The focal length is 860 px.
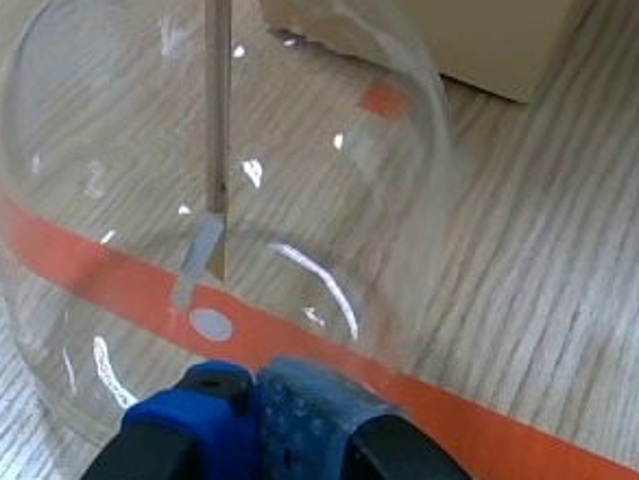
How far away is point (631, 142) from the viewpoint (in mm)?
286

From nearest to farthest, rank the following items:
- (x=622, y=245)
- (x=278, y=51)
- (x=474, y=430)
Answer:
(x=278, y=51)
(x=474, y=430)
(x=622, y=245)

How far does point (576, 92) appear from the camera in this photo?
302 mm

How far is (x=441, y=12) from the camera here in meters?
0.28

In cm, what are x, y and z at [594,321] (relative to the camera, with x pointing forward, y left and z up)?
(23.2, -7.0, -2.2)

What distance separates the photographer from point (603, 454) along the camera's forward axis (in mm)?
204

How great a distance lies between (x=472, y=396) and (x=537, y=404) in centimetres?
1.5

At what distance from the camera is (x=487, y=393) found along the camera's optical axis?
0.695 feet

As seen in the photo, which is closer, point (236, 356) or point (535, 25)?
point (236, 356)

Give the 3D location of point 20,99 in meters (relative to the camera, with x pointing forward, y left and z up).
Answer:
(0.146, 0.051, 0.024)

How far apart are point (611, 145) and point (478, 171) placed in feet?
0.15

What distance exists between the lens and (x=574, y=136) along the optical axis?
286 millimetres

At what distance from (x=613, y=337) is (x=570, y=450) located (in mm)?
39

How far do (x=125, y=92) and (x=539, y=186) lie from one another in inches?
6.39

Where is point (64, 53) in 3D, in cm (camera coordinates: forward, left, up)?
(13.9, 4.1, 3.0)

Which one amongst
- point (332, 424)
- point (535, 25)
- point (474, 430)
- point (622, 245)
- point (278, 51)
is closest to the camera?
point (332, 424)

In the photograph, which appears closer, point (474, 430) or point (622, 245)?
point (474, 430)

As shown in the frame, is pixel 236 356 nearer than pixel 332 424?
No

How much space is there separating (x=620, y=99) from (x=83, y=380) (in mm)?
200

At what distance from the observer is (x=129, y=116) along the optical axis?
138 millimetres

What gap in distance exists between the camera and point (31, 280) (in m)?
0.21

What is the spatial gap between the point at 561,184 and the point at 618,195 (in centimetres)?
1.6

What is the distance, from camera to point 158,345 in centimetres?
20.5
